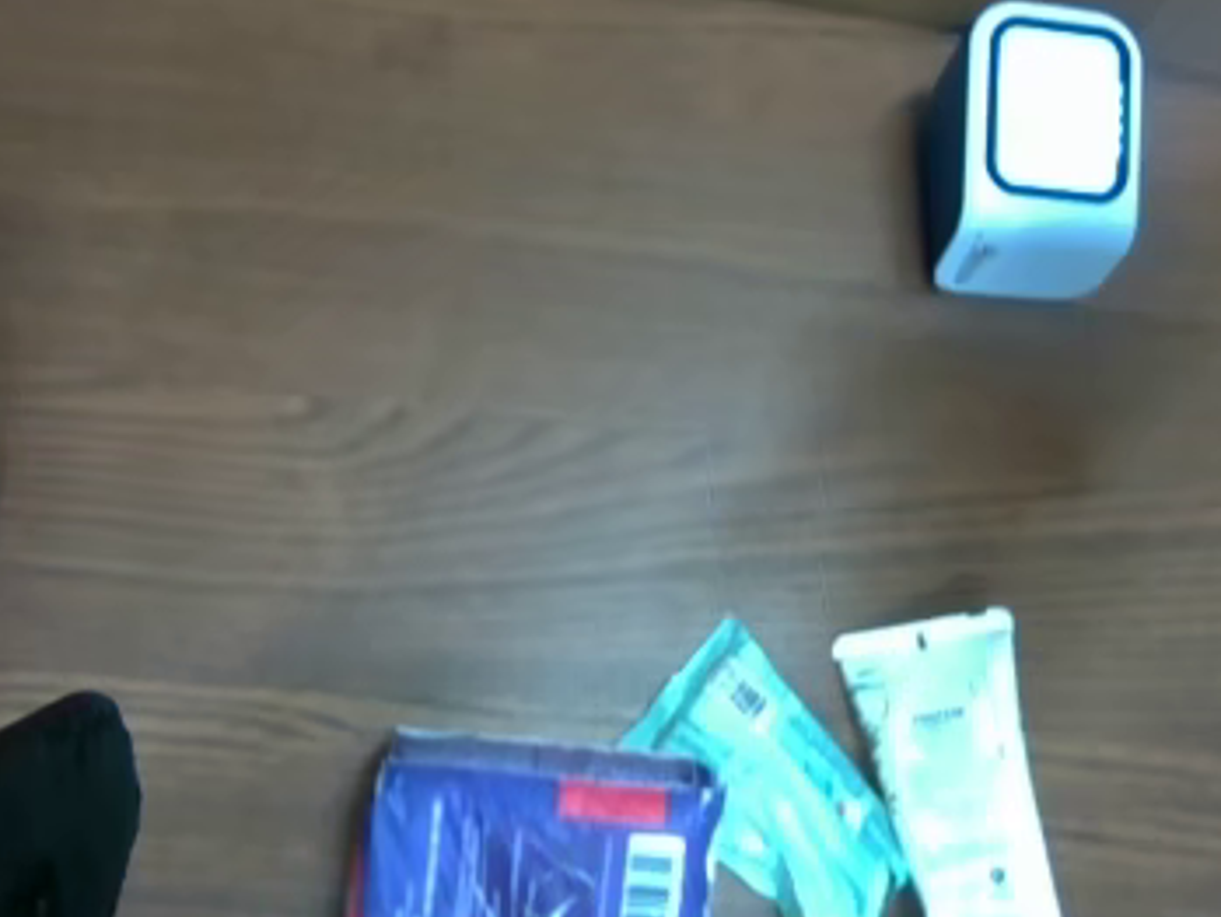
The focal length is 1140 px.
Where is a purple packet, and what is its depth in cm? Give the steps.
Position in the image: (540, 866)
Edge pixels: (364, 854), (709, 883)
Apparent size = √((709 − 364)² + (883 − 854)²) = 346 px
Real size ≈ 11.6 cm
Distance = focal length × real size / apparent size = 1140 × 11.6 / 346 = 38.2 cm
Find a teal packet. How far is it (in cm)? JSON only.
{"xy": [802, 841], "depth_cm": 43.4}
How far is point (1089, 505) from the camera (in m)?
0.546
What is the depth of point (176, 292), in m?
0.495
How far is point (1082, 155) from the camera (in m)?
0.535
